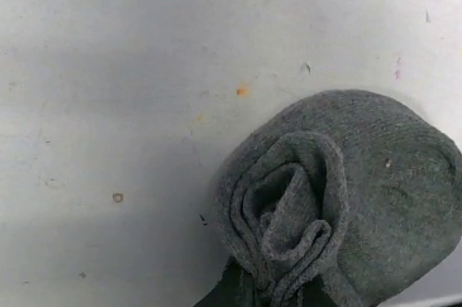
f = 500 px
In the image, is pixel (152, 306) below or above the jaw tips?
below

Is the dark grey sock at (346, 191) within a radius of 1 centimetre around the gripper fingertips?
no

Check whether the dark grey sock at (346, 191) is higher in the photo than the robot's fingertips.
yes

